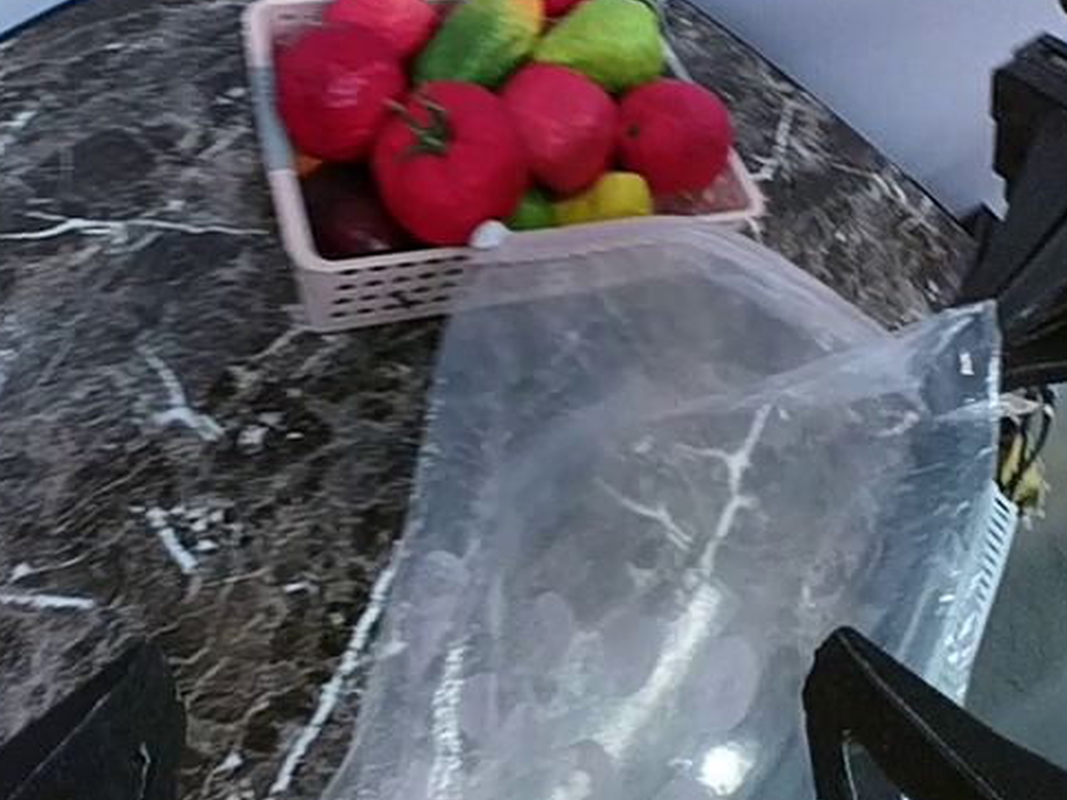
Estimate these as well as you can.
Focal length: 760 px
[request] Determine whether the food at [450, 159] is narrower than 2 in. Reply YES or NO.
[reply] NO.
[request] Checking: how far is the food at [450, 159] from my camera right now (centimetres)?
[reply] Roughly 34.8 cm.
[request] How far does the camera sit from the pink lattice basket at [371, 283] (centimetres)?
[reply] Roughly 38.5 cm.
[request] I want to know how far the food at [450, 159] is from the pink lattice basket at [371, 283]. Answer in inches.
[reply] Roughly 3.1 in.
